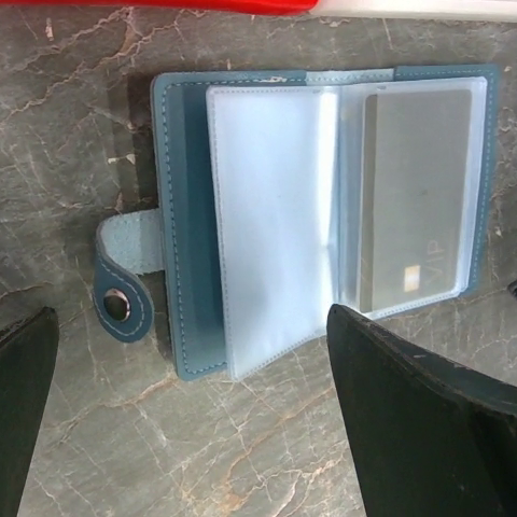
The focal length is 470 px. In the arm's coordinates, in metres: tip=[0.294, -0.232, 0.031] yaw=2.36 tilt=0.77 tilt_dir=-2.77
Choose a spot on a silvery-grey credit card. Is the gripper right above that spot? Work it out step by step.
Silvery-grey credit card: at (416, 121)
Spot straight below the gripper: (181, 310)
Error right in the picture ~ 0.094 m
Error up in the picture ~ 0.064 m
Picture right, in the arm's axes = (cos(yaw), sin(yaw)) = (cos(2.36), sin(2.36)) = (-0.710, 0.704)
Picture up, in the arm's axes = (-sin(yaw), cos(yaw)) = (-0.704, -0.710)
Move = error right * picture right + error up * picture up = 0.094 * (-0.710, 0.704) + 0.064 * (-0.704, -0.710) = (-0.112, 0.021) m
Goal = tip + move = (0.294, -0.232) + (-0.112, 0.021) = (0.182, -0.211) m
Distance to move = sqrt((-0.112)**2 + 0.021**2) = 0.114 m
Lined up (within 0.02 m)? 0.114 >= 0.02, so no
